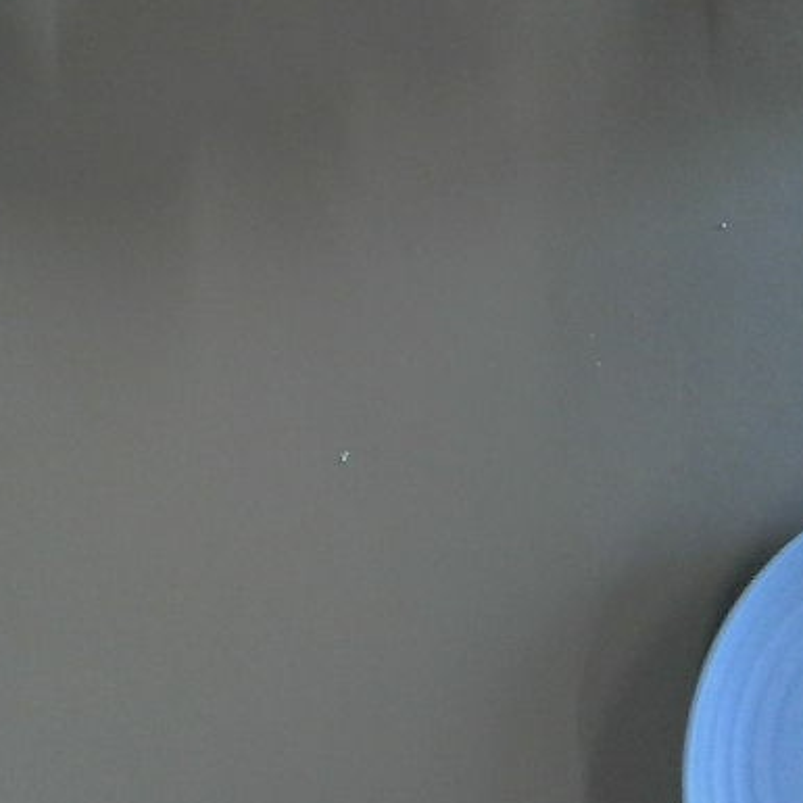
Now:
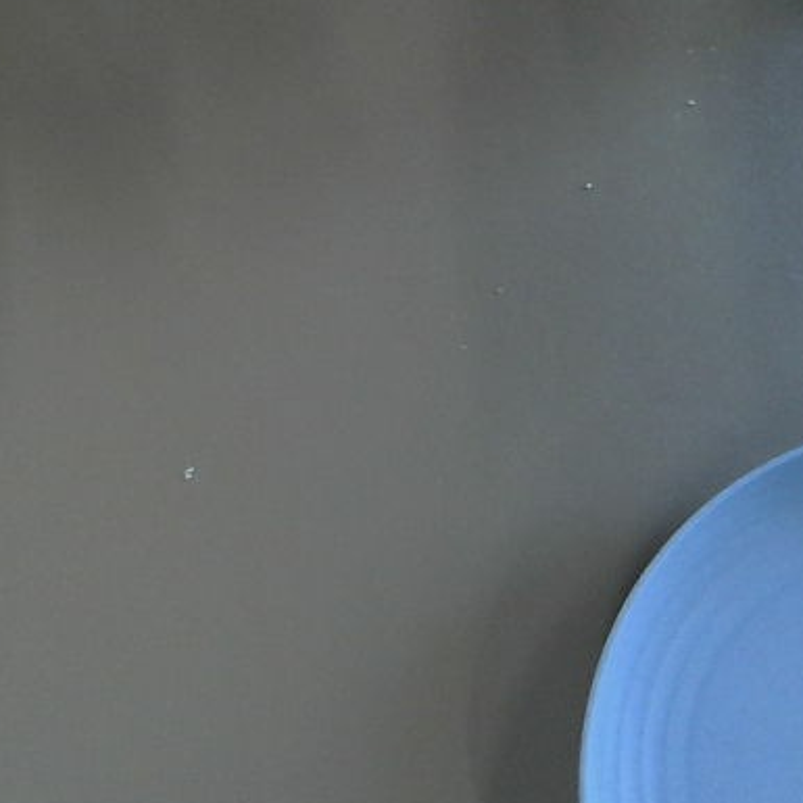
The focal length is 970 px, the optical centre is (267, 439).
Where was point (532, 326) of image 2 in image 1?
[664, 348]
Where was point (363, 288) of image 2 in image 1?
[514, 302]
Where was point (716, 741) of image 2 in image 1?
[800, 733]
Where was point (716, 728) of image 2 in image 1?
[801, 722]
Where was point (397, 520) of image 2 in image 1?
[529, 514]
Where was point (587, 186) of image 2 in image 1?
[723, 224]
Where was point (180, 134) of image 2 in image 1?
[358, 149]
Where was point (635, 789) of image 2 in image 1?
[725, 769]
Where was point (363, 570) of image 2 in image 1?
[496, 556]
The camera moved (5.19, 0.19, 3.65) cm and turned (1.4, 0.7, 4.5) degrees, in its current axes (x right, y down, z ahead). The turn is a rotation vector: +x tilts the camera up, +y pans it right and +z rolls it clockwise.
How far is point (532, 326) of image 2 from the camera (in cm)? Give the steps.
Match in image 1: (664, 348)
Lens distortion: small
With the camera's turn undone = (664, 348) rotated by (-1.4, -0.7, -4.5) degrees = (642, 342)
Parallax in x = 642 - 532 = 110 px
Pixels from centre = 642 - 267 = 375 px
Depth = (focal length * move right - pixels from centre * move ahead) / parallax = (970 * 5.19 - 375 * 3.65) / 110 = (5034.3 - 1368.75) / 110 = 3665.55 / 110 = 33.3 cm
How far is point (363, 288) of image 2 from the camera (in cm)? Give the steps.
Match in image 1: (514, 302)
Lens distortion: small
With the camera's turn undone = (514, 302) rotated by (-1.4, -0.7, -4.5) degrees = (490, 308)
Parallax in x = 490 - 363 = 127 px
Pixels from centre = 490 - 267 = 223 px
Depth = (focal length * move right - pixels from centre * move ahead) / parallax = (970 * 5.19 - 223 * 3.65) / 127 = (5034.3 - 813.95) / 127 = 4220.35 / 127 = 33.2 cm
